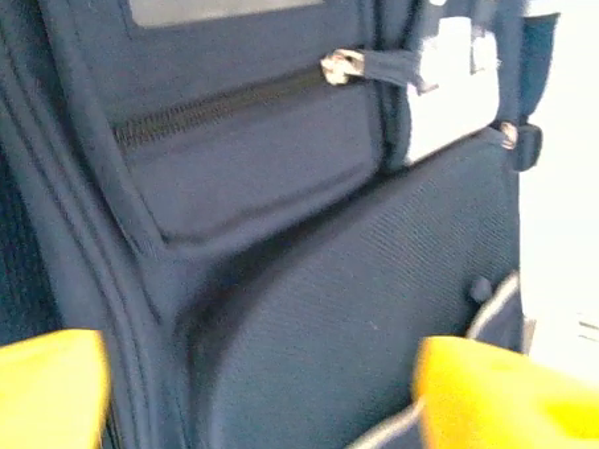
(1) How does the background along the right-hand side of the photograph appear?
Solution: Bright and mostly white
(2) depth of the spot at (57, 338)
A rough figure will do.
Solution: ~8 cm
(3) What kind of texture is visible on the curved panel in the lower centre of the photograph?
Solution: A fine woven texture
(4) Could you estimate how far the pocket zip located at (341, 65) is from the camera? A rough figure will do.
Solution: ~19 cm
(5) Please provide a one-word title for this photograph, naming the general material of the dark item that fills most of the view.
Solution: Fabric
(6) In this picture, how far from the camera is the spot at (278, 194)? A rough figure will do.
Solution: ~18 cm
